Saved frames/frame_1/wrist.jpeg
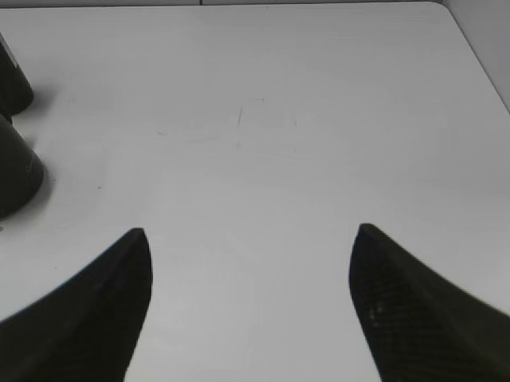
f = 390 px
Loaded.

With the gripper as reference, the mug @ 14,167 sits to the left.
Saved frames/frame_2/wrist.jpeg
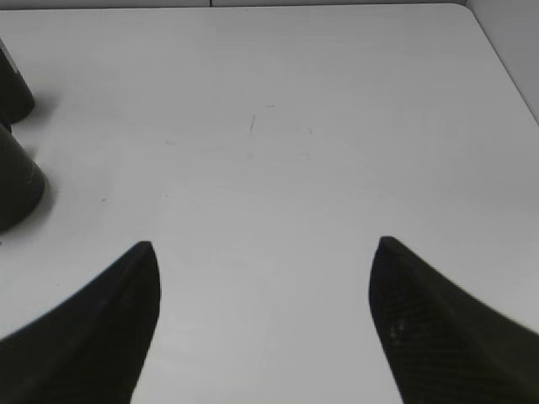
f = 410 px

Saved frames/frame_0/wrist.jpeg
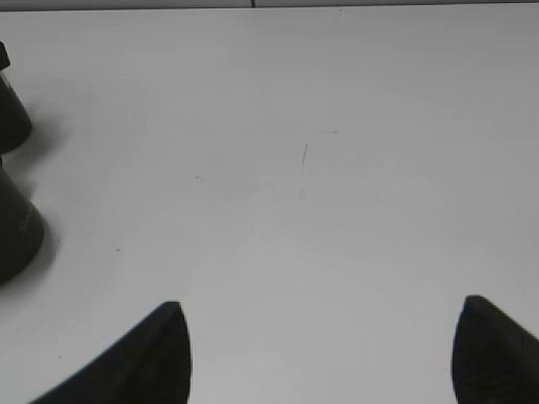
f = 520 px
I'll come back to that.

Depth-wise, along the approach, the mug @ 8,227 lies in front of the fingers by 23.6 cm.
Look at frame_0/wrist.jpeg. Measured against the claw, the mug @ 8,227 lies left.
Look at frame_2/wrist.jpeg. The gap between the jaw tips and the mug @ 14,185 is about 32.7 cm.
